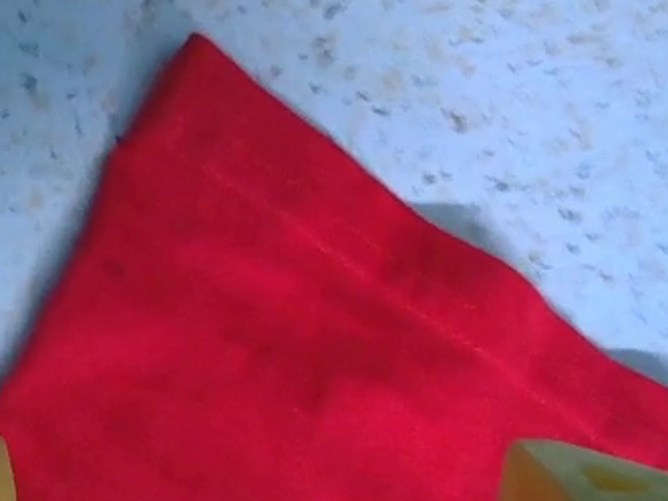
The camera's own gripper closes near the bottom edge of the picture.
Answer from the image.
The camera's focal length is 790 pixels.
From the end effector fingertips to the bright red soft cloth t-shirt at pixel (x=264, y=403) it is 5.4 centimetres.
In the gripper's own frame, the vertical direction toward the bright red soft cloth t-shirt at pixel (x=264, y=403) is down.
